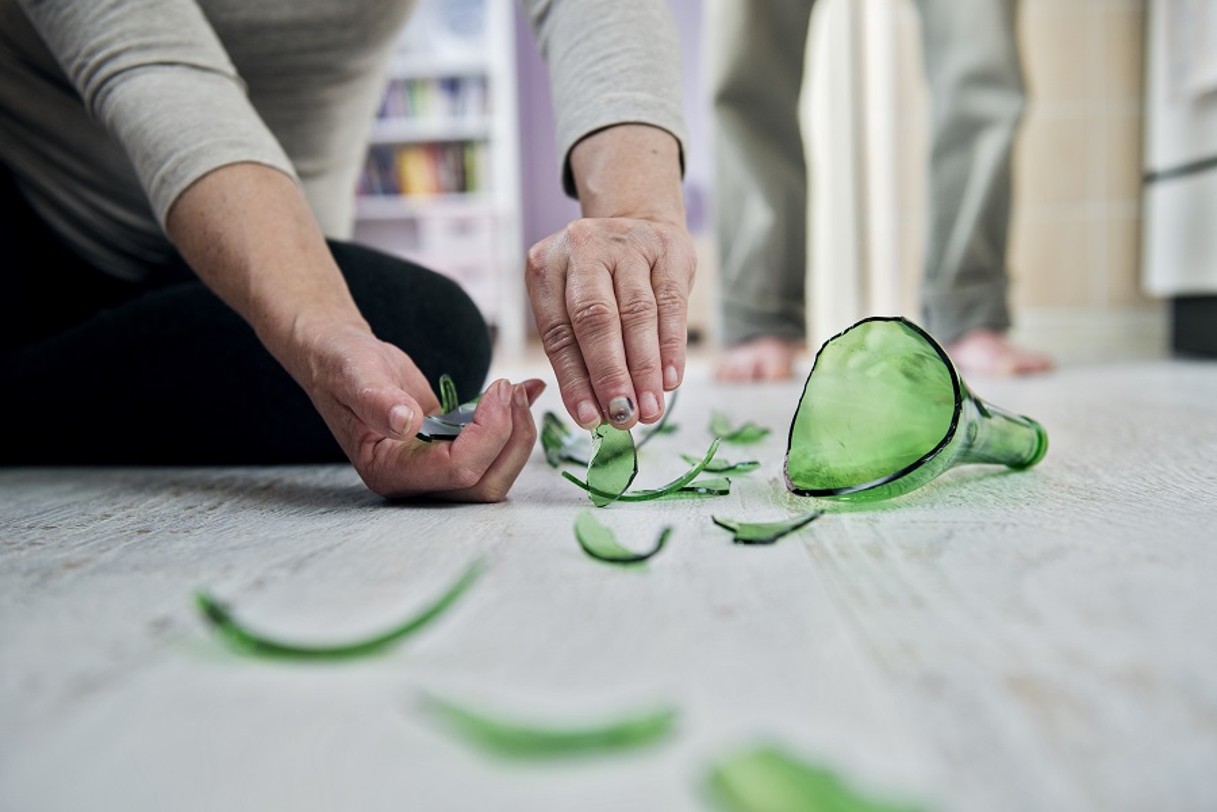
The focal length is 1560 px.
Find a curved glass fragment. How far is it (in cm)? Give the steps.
Location: (325, 651)
Opposite edges: (222, 638), (479, 575)
Size in pixels = sqrt((479 - 222)**2 + (638 - 575)**2) = 265 px
Actual size ~ 10.0 cm
Distance from the camera = focal length * actual size / size in pixels = 1560 * 10.0 / 265 = 58.9 cm
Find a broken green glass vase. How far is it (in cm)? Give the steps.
Location: (894, 417)
Opposite edges: (794, 417), (1043, 428)
Size in pixels = sqrt((1043 - 794)**2 + (428 - 417)**2) = 249 px
Actual size ~ 12.7 cm
Distance from the camera = focal length * actual size / size in pixels = 1560 * 12.7 / 249 = 79.6 cm
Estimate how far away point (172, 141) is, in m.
0.86
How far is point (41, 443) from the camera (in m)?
1.12
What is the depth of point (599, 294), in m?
0.76
